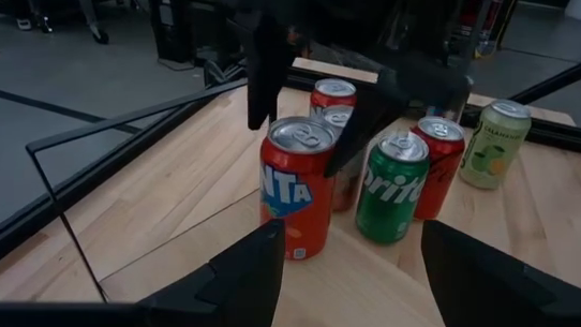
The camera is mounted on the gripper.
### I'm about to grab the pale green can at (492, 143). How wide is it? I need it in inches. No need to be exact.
3

